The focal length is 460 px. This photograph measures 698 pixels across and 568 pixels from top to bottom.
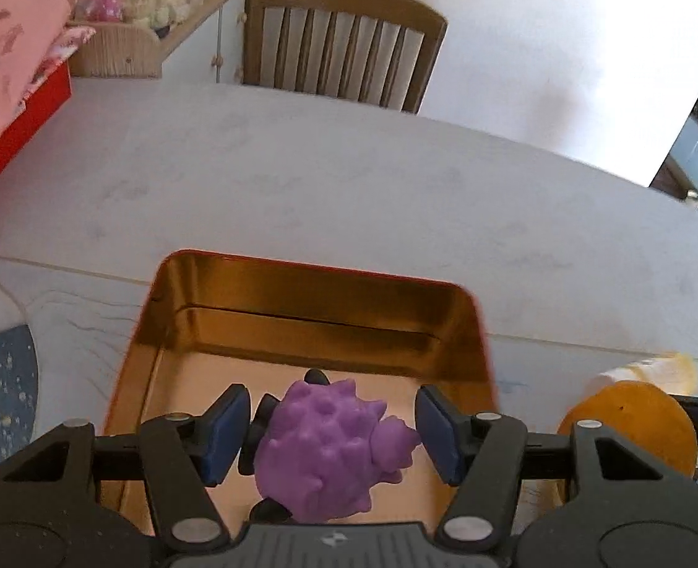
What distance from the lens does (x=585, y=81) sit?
1053 mm

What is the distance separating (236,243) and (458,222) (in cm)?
19.5

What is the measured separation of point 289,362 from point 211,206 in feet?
0.502

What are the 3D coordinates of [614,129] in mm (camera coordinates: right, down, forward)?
(781, -450, 1145)

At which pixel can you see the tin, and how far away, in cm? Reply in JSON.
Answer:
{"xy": [165, 329], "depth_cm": 26.1}

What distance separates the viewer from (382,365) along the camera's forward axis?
297 mm

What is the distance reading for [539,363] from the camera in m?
0.318

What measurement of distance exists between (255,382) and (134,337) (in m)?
0.094

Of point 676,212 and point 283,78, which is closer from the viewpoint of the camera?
point 676,212

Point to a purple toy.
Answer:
[329,456]

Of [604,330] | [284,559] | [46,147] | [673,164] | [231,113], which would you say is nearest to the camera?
[284,559]

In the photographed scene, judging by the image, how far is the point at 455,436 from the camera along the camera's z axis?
102 mm

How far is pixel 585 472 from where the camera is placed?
69mm

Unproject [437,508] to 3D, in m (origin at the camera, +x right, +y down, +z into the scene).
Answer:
(0.051, 0.126, 0.237)

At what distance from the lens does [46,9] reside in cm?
31.7

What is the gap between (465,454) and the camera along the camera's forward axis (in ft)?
0.313

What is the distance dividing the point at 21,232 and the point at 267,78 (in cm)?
86.0

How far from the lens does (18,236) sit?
1.003ft

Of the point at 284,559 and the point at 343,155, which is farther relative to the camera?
the point at 343,155

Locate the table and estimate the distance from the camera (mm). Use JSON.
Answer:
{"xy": [338, 180], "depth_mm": 414}
